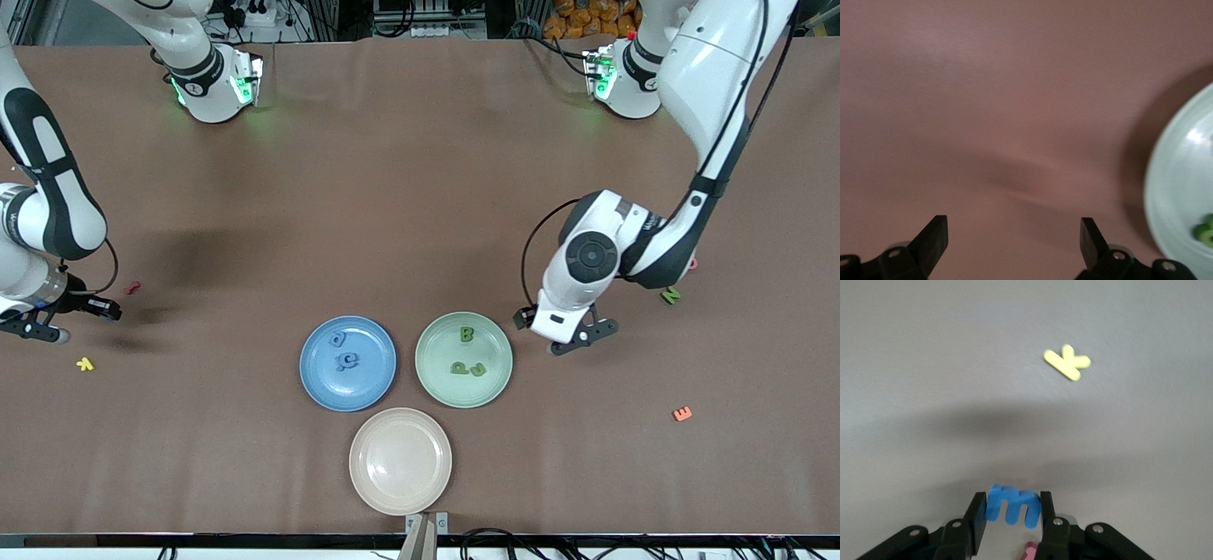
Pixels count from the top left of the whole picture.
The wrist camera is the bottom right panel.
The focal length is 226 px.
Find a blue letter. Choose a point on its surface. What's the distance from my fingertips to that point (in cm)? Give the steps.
Where the fingertips would meet: at (1012, 503), depth ~ 16.4 cm
Blue letter: at (1012, 504), depth ~ 14.7 cm
Forward = object depth - fingertip depth = 14.7 - 16.4 = -1.7 cm
Right of the fingertips ~ 0.1 cm
Down from the fingertips ~ -0.5 cm
Distance = sqrt(forward**2 + right**2 + down**2) = sqrt((-1.7)**2 + 0.1**2 + (-0.5)**2) = 1.8 cm
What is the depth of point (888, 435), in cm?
19.6
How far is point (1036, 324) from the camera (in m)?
0.184
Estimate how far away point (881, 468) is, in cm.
20.0
